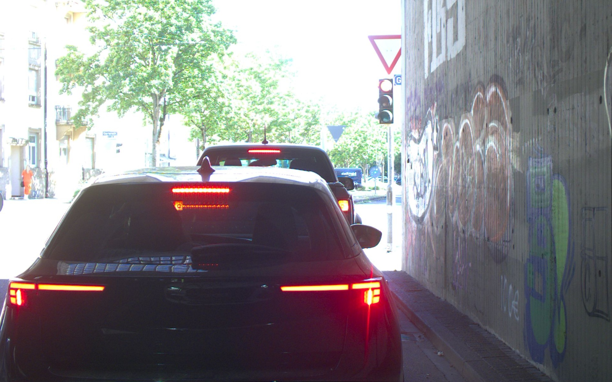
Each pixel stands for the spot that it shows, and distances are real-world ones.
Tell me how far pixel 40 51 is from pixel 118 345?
5656 centimetres

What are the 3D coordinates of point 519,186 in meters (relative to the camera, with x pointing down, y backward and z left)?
(0.00, -8.71, -1.72)

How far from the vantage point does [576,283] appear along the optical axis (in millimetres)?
7030

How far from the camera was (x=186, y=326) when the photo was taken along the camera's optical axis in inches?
171

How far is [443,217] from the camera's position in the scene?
12.8m

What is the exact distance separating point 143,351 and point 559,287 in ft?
12.6

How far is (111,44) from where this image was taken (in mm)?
68685

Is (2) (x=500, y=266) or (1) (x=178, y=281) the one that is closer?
(1) (x=178, y=281)

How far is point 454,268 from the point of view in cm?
1199

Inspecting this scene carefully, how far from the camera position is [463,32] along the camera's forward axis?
11394 millimetres

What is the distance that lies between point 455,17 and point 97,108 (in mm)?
48339

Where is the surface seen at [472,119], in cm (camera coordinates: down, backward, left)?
(-66, -1081, -167)

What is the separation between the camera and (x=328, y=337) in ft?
14.2

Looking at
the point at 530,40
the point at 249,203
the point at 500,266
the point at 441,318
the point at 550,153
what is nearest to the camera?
the point at 249,203

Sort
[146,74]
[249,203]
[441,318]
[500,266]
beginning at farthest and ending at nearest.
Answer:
[146,74]
[441,318]
[500,266]
[249,203]

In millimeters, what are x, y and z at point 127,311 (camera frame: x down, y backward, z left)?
(487, -4302, 695)

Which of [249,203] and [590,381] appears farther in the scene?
[590,381]

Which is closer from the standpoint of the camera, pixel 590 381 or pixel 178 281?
pixel 178 281

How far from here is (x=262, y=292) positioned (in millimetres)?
4343

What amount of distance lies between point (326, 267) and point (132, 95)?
183ft

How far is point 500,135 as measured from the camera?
9437mm

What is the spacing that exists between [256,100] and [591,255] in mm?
61752

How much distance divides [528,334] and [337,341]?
171 inches
